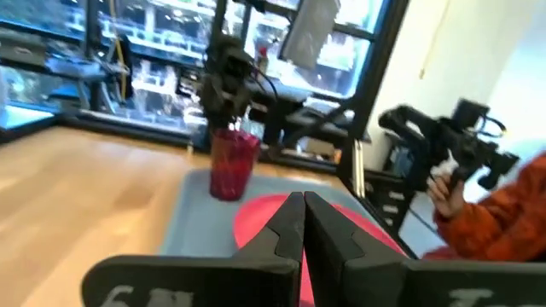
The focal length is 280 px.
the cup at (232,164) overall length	13.2 cm
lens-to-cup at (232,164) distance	48.1 cm
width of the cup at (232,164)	7.2 cm
